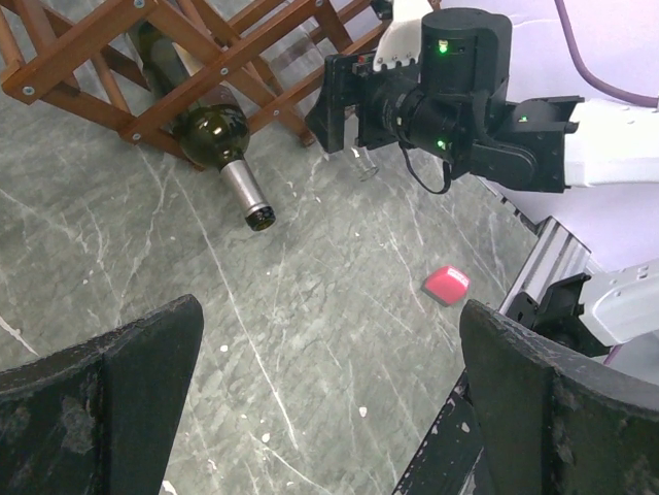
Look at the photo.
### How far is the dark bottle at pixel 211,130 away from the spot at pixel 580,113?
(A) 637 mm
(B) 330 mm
(B)

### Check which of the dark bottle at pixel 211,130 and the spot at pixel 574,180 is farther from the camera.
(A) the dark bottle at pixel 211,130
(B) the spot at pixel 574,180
(A)

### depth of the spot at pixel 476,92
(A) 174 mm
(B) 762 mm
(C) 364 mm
(C)

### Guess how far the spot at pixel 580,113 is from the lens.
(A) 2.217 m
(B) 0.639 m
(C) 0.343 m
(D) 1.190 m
(C)

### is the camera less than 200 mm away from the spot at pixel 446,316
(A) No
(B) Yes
(A)

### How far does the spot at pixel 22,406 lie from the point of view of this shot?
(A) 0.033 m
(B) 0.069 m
(B)

